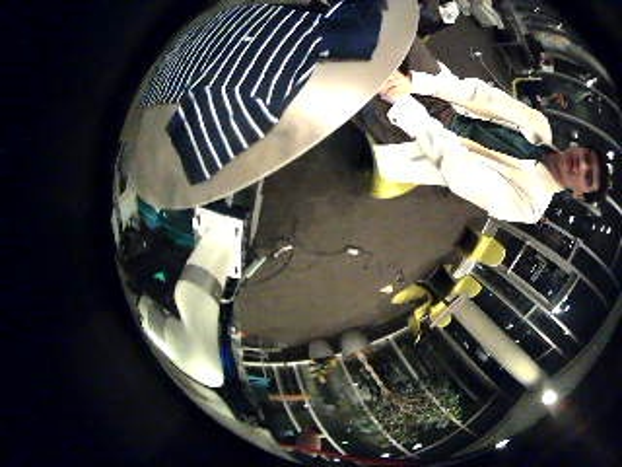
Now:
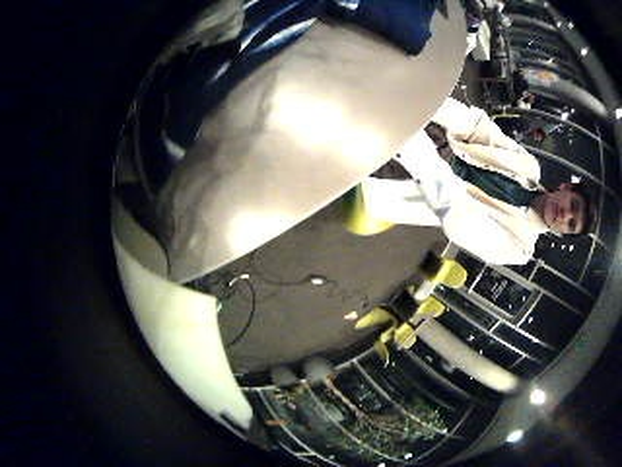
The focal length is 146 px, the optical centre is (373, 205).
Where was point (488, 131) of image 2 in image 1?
[486, 87]
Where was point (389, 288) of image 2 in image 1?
[426, 264]
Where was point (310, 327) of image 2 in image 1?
[348, 299]
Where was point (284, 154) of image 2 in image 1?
[299, 117]
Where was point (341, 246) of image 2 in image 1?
[373, 218]
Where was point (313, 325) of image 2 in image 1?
[351, 297]
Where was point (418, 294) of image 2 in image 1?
[456, 273]
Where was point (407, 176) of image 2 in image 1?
[407, 138]
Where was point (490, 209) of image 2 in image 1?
[492, 161]
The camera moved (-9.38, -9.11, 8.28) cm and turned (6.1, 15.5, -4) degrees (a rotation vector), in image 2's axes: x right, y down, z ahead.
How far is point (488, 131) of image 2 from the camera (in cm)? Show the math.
Same point in image 1: (486, 87)
Lens distortion: too large to triangulate
Depth by eye ≈ 40.9 cm
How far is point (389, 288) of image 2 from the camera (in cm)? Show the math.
Same point in image 1: (426, 264)
Lens distortion: too large to triangulate
Depth by eye ≈ 207.6 cm
